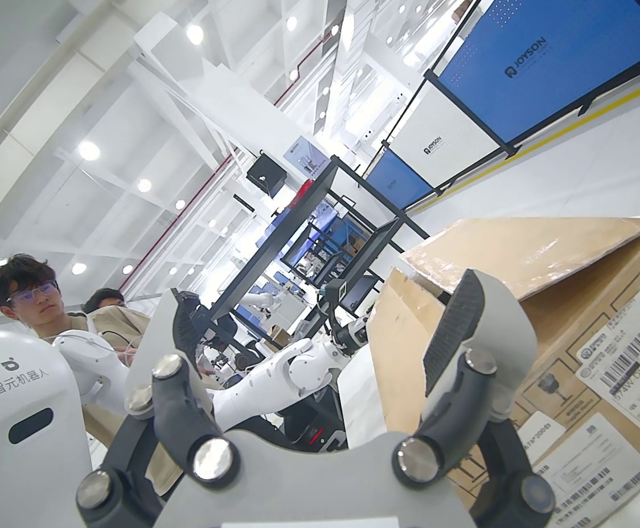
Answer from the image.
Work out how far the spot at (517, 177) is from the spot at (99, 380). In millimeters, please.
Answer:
2728 mm
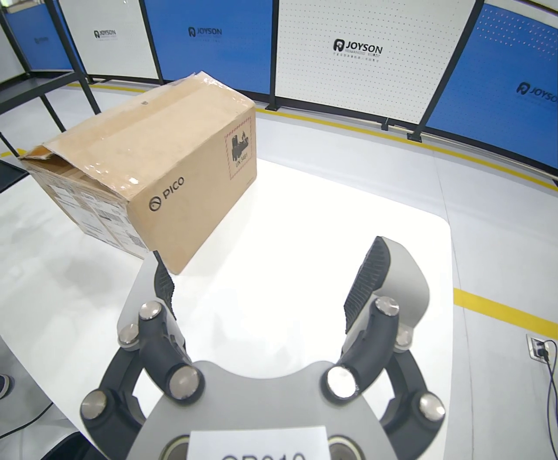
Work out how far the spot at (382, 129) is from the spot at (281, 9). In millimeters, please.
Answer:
1402 mm
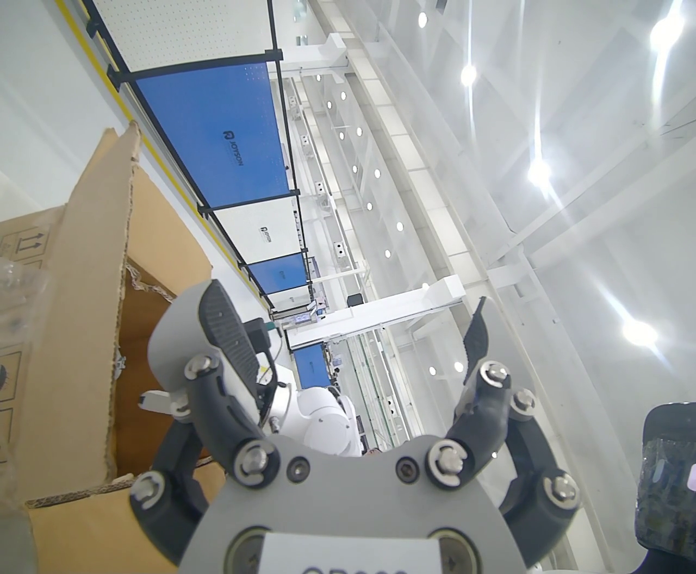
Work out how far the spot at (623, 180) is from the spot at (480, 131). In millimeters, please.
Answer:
4351 mm
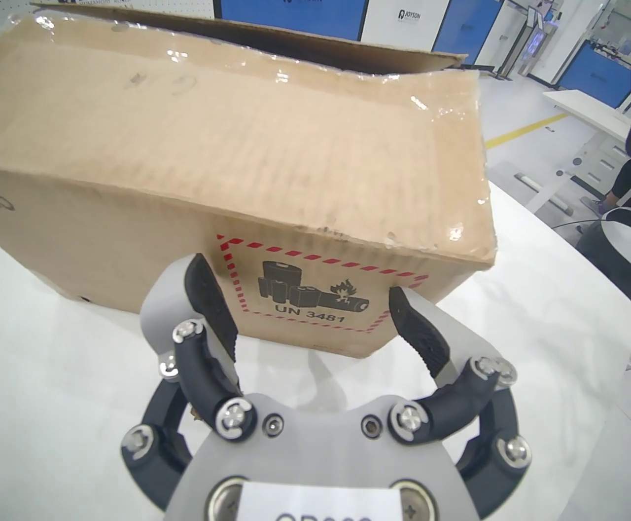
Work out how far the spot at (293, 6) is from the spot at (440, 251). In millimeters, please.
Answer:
2701 mm
